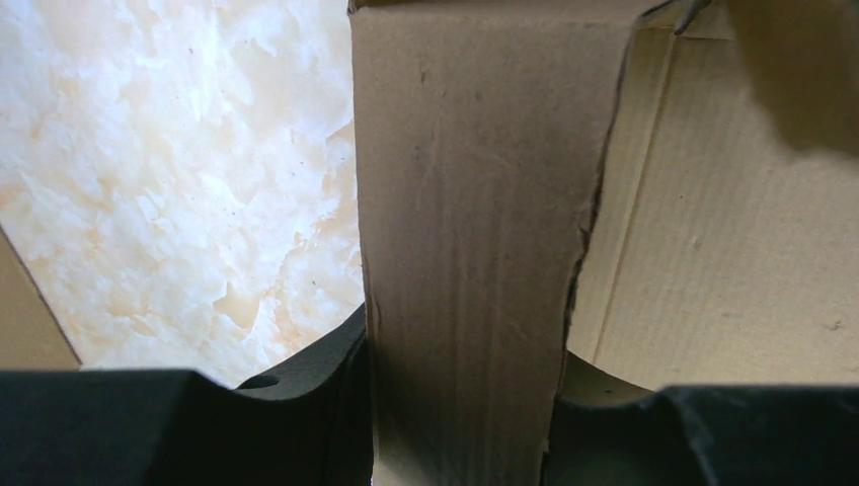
- How far are the tips of the gripper jaws from the box at pixel (559, 110)?
A) 10.6 inches B) 6.6 inches C) 4.1 inches
- C) 4.1 inches
